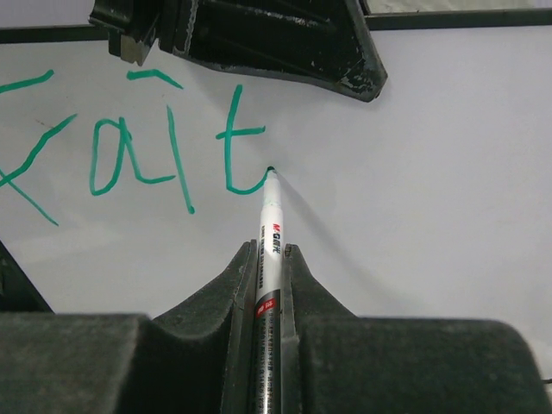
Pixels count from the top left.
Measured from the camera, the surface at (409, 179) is 186 millimeters away.
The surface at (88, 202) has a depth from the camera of 208 millimeters.
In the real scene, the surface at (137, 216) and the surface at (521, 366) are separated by 207 millimeters, point to point.
